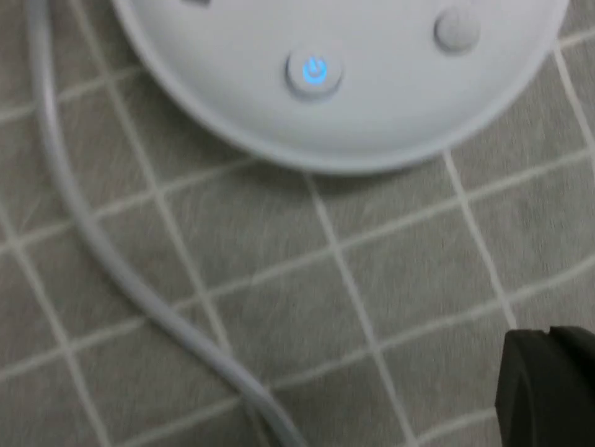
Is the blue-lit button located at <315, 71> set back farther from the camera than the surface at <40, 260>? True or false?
false
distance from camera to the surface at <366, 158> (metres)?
~0.166 m
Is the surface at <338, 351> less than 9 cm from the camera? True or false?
false
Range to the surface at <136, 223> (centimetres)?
~19.0 cm
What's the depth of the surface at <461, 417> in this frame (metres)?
~0.202 m
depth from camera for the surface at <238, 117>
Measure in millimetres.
~162 mm
